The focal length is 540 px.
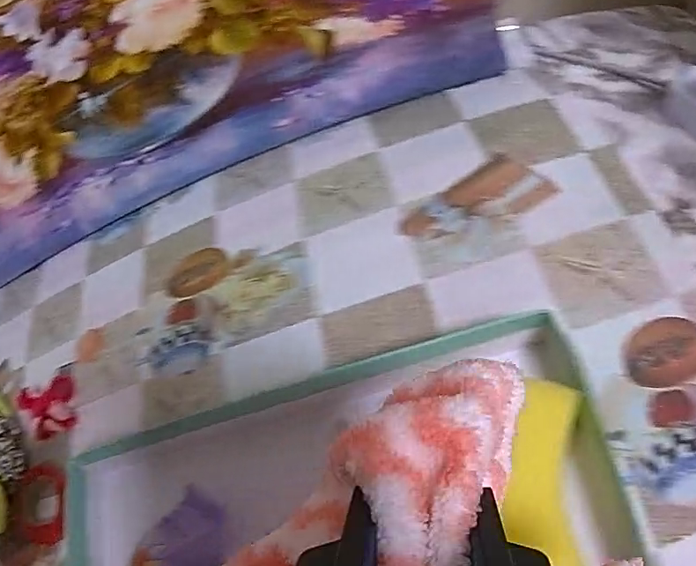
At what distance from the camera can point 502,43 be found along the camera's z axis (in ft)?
1.28

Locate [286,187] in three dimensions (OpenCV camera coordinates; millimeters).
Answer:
(-46, -71, 397)

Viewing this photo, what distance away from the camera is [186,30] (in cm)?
36.8

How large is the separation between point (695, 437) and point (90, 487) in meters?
0.34

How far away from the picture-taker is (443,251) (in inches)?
12.65

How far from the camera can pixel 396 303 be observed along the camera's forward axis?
31.1cm

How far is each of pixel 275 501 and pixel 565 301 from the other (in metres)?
0.19

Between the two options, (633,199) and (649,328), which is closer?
(649,328)

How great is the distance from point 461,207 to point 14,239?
408mm

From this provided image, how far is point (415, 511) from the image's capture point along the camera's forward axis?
0.10 metres

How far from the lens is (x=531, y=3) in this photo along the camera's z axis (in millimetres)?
442

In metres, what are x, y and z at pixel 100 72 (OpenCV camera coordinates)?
(-0.199, -0.171, 0.378)

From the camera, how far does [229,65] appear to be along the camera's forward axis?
1.274 ft

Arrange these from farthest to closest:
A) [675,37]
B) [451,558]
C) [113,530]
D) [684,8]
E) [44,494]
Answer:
1. [684,8]
2. [675,37]
3. [44,494]
4. [113,530]
5. [451,558]

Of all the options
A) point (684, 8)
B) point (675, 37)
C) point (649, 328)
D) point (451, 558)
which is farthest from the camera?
point (684, 8)

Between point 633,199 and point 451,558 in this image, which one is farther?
point 633,199

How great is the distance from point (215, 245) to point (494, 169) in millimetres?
202

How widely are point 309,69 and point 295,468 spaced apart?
0.29 meters

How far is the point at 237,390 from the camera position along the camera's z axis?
1.024ft

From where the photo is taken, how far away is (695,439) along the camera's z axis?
214mm

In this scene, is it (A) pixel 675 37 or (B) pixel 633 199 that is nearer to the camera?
(B) pixel 633 199

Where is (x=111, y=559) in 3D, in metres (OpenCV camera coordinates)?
(-0.148, 0.158, 0.272)
